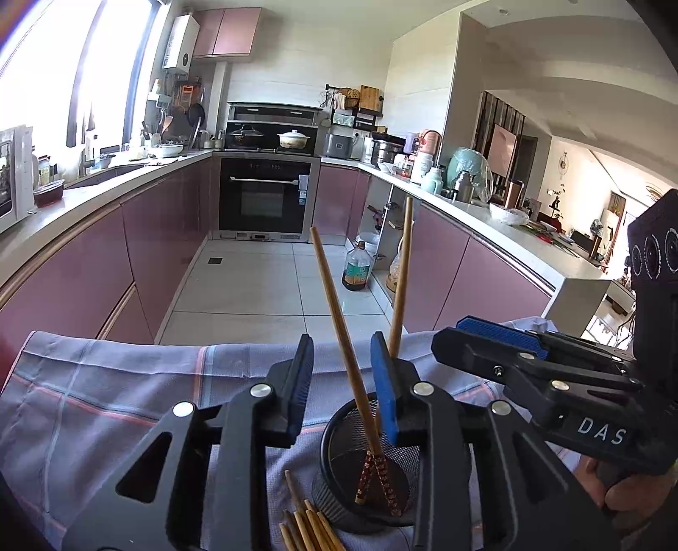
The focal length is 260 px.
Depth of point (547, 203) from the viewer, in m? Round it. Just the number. 3.3
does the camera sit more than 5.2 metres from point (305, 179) Nope
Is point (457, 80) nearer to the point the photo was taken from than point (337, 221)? Yep
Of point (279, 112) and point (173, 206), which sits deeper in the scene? point (279, 112)
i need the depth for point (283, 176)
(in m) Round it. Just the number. 2.0
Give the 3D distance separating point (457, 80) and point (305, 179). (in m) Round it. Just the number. 1.5
